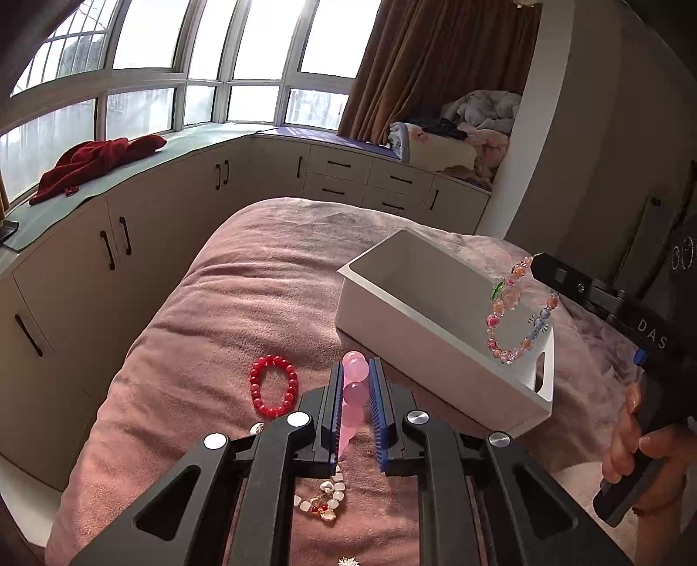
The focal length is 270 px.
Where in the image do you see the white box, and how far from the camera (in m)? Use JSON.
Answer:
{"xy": [439, 335], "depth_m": 0.257}

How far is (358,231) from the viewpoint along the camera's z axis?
0.545 metres

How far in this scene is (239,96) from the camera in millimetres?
1577

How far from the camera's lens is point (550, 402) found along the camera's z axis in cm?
22.1

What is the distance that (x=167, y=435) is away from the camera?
204 millimetres

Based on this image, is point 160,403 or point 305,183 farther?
point 305,183

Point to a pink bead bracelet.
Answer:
[353,390]

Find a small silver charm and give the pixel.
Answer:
(348, 562)

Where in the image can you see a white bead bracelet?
(324, 501)

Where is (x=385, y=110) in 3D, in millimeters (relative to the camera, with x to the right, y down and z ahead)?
(225, -1269, 1450)

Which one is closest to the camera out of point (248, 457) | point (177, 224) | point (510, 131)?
point (248, 457)

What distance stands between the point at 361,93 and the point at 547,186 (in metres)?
1.335

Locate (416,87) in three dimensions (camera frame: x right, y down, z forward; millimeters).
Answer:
(426, -1417, 1319)

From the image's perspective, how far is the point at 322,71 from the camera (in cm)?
144.7

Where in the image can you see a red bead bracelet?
(273, 385)

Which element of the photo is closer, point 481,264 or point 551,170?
point 481,264

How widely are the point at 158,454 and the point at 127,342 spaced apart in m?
0.762

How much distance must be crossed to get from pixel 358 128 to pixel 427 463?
1973 mm

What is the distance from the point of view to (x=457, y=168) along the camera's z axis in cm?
130.7

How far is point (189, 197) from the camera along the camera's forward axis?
88.4cm

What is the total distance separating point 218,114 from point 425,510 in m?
2.488

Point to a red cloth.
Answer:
(93, 161)

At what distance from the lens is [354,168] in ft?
4.509
